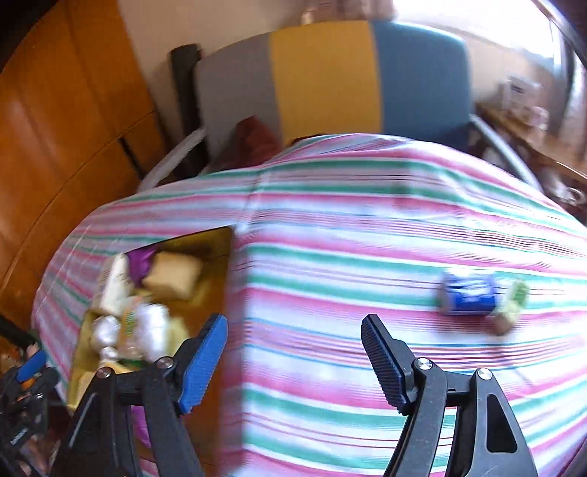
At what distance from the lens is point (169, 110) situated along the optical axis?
1158mm

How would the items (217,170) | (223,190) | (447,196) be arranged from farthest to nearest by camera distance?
(217,170) > (223,190) > (447,196)

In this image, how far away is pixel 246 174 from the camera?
46.3 centimetres

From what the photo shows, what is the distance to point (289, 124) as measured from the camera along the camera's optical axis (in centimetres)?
84.5

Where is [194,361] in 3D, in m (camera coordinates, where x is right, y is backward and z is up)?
(-0.037, -0.072, -0.045)

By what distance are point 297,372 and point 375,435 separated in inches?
4.15

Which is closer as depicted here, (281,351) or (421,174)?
(281,351)

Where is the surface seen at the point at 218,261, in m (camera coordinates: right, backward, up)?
(-0.109, -0.323, -0.032)

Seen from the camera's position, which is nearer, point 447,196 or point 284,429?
point 284,429

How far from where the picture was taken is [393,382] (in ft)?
0.217

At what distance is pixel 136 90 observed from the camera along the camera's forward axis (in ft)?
3.083

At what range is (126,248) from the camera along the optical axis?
418 millimetres

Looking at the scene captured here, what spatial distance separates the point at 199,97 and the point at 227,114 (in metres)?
0.182

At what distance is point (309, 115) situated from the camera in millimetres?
800

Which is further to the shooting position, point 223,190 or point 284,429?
point 223,190

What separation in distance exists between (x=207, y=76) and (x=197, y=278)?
95.0 centimetres

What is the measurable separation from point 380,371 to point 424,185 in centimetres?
33.8

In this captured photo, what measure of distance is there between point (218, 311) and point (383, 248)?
23.0cm

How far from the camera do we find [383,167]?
356 millimetres

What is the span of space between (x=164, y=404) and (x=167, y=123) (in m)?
1.653

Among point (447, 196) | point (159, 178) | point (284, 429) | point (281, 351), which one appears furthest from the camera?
point (159, 178)

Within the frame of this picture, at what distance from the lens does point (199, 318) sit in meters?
0.267

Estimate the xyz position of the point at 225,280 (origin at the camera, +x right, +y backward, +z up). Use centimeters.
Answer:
(-9.2, -29.9, -5.7)
